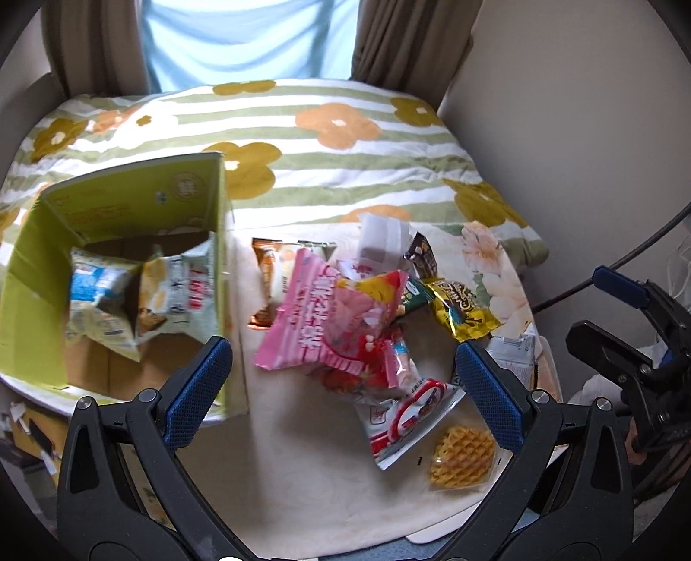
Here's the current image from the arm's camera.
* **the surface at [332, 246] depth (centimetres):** 34.4
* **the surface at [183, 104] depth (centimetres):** 77.0
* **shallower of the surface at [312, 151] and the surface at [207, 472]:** surface at [207, 472]
